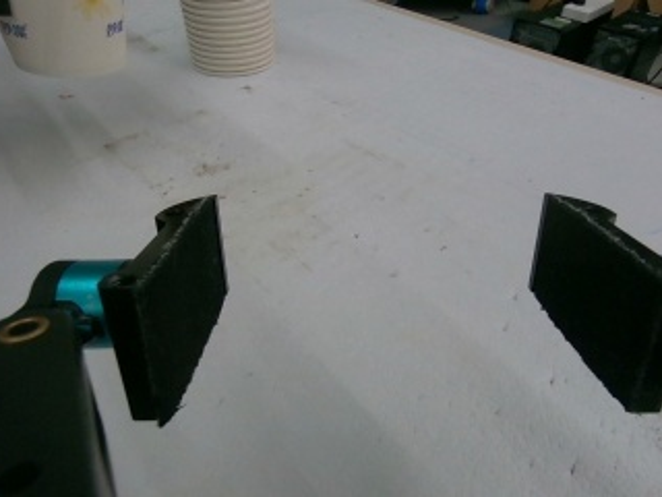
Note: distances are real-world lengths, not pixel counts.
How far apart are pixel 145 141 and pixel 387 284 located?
0.640 feet

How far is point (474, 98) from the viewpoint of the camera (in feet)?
1.152

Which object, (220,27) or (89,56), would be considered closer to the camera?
(89,56)

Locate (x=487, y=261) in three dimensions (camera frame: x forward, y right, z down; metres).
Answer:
(0.220, 0.077, 0.007)

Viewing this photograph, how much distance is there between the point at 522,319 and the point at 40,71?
256 millimetres

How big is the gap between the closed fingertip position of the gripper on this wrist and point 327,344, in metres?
0.081

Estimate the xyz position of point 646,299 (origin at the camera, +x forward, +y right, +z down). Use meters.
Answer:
(0.075, 0.054, 0.009)

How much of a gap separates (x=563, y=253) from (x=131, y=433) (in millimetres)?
150

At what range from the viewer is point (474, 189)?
26.3cm

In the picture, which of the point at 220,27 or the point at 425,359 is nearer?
the point at 425,359

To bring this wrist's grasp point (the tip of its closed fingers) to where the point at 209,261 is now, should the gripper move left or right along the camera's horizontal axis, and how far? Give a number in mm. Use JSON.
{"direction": "left", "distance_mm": 39}

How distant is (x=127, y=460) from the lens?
152 mm

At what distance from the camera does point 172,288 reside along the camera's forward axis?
3.24 inches

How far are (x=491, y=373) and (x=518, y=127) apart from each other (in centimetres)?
20.9

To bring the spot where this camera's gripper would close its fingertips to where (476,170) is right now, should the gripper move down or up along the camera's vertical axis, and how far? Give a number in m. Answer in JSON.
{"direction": "up", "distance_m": 0.054}

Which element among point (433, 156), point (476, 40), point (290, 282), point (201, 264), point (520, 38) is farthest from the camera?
point (520, 38)

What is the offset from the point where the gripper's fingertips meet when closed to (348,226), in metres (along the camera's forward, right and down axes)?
(0.126, -0.002, -0.018)

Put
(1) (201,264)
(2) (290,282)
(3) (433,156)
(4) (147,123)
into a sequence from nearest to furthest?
1. (1) (201,264)
2. (2) (290,282)
3. (3) (433,156)
4. (4) (147,123)

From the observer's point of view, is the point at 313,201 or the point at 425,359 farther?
the point at 313,201

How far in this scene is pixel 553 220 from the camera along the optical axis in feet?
0.337

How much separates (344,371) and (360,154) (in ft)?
0.519

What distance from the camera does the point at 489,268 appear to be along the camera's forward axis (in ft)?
0.711

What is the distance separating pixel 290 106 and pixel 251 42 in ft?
0.250

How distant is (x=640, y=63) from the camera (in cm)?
146.0

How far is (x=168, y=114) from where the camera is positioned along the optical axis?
327 mm

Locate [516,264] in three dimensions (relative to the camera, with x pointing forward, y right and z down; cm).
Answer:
(21.8, 9.1, 0.8)

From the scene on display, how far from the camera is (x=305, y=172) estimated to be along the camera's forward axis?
0.274 meters
